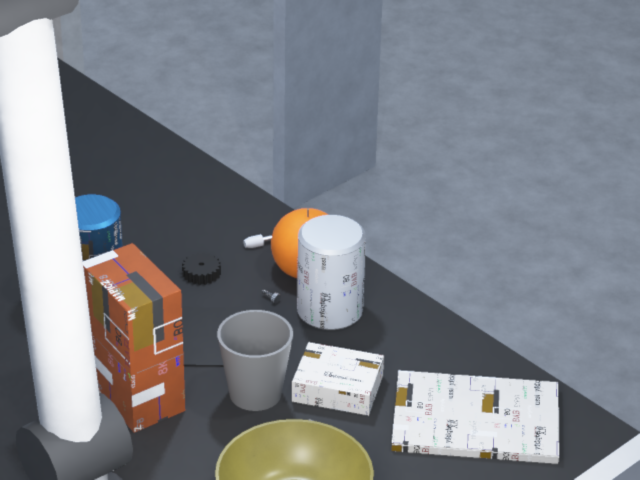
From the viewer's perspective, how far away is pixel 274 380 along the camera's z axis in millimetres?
1919

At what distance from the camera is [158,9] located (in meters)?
4.577

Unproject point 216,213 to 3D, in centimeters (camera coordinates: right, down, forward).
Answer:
(-12.5, -3.2, 223.1)

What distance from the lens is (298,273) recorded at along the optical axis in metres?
2.038

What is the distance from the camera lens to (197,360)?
2003 millimetres

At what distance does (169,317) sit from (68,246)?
0.888ft

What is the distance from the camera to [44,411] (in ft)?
5.559

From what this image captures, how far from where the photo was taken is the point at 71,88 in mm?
2458

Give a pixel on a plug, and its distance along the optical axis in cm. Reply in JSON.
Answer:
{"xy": [256, 241], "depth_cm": 216.8}

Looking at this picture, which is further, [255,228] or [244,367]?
[255,228]

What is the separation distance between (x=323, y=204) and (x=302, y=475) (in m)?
2.074

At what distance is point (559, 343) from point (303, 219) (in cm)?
154.5

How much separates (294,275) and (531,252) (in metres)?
1.740

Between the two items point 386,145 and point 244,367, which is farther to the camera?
point 386,145

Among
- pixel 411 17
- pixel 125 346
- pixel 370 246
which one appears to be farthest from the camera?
pixel 411 17

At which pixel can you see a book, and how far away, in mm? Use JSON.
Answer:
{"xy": [476, 417], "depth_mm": 1925}

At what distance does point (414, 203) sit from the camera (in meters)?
3.916

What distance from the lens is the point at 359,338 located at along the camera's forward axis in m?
2.043

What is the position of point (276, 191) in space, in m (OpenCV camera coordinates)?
(-0.091, -0.101, 3.861)
